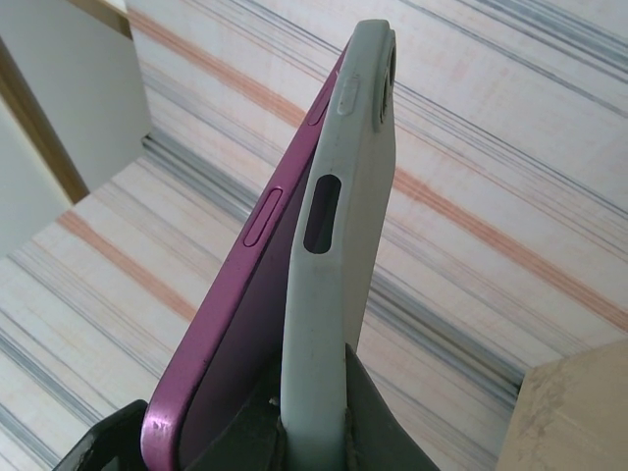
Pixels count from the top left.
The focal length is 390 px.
Of point 126,188 and point 219,74, which has the smaller depth? point 219,74
how far between point 488,312 and point 425,254
Answer in centimeters. Just the number. 15.3
How much distance separates the camera from point 535,196 in centimeters? Just the number. 46.9
Point 553,25 and point 59,89: how much farther off is the second one in centimeters? Just the number. 119.0
How much distance lies between point 126,188 and point 553,25, point to point in centimeters? Just the number. 81.1
depth of point 488,312
Answer in centimeters. Just the number. 67.3
How far away does point 425,254 sit from the point where this was shot in centimeters? Just the number. 66.2
Work out how far point 219,74 is from point 535,196. Answer in centimeters. Just the number. 51.2
